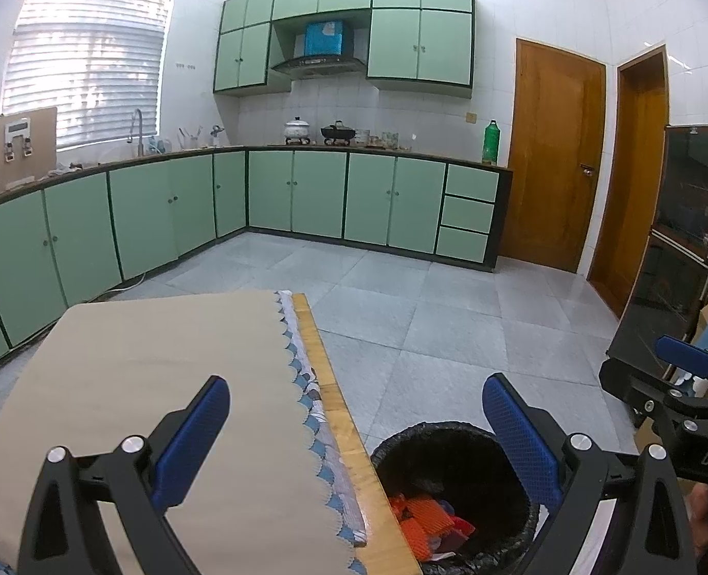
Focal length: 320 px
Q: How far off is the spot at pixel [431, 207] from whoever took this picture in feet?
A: I'd estimate 6.9 ft.
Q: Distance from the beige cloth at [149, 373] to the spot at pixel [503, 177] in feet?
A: It's about 7.0 ft.
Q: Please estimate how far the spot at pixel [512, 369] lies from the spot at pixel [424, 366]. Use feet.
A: Best guess: 1.3 ft.
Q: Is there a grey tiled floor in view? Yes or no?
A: Yes
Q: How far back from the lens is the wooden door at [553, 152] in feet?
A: It's 6.8 ft away.
